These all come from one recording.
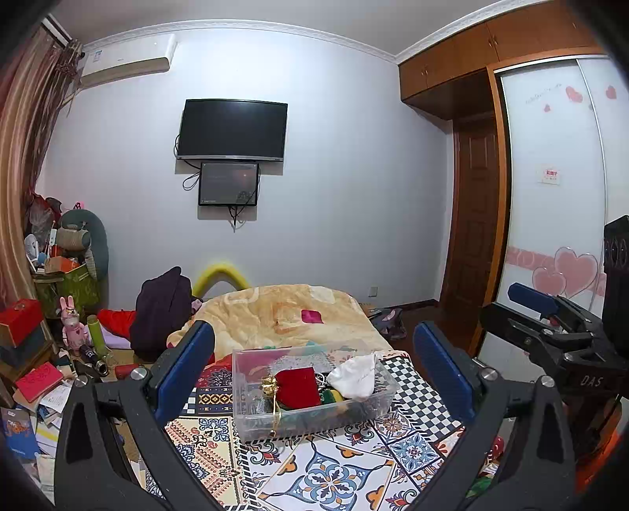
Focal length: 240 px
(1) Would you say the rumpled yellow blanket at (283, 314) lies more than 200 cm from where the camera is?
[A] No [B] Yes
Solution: A
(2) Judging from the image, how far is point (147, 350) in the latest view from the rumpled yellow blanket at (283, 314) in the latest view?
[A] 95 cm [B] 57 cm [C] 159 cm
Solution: B
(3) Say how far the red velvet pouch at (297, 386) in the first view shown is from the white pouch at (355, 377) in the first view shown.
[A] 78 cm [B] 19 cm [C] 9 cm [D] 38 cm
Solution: C
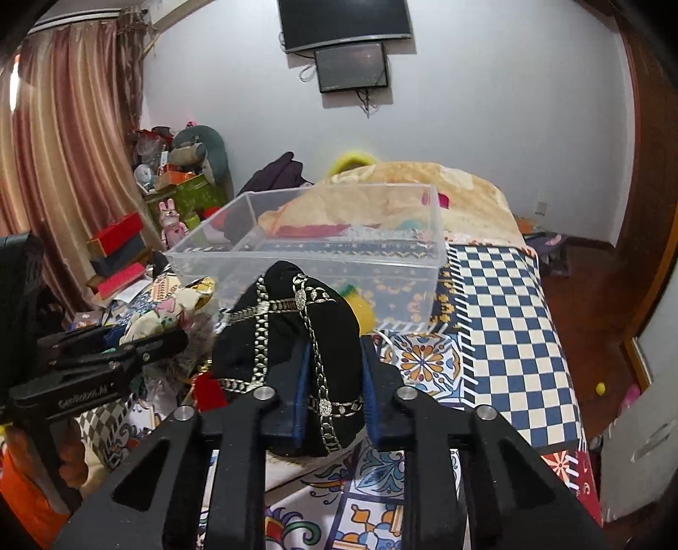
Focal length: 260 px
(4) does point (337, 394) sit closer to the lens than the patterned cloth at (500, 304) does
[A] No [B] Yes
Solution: B
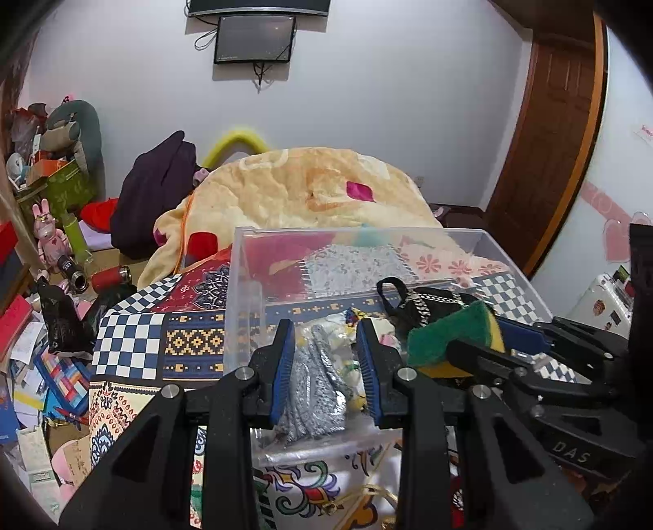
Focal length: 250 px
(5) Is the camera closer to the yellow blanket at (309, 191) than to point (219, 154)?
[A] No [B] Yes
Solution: B
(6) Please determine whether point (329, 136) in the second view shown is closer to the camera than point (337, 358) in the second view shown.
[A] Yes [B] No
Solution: B
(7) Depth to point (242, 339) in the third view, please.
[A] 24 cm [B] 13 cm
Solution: B
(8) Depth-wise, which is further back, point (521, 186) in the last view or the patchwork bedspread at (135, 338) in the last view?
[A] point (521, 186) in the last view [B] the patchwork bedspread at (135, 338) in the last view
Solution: A
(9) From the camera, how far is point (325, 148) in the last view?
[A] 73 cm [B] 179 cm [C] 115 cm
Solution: A
